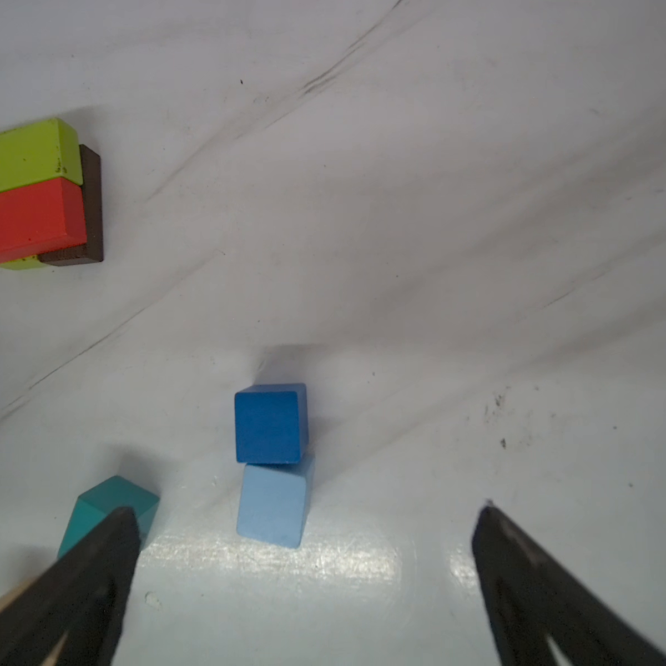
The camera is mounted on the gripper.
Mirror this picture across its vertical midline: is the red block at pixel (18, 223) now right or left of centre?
right
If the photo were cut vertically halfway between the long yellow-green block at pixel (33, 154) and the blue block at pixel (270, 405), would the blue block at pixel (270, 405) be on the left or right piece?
right
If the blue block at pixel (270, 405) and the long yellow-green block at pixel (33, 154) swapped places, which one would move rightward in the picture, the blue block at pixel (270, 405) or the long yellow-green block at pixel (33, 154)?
the long yellow-green block
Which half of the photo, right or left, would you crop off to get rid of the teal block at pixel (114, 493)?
left
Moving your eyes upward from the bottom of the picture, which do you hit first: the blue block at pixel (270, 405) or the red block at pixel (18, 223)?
the blue block
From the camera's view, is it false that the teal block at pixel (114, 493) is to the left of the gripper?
no
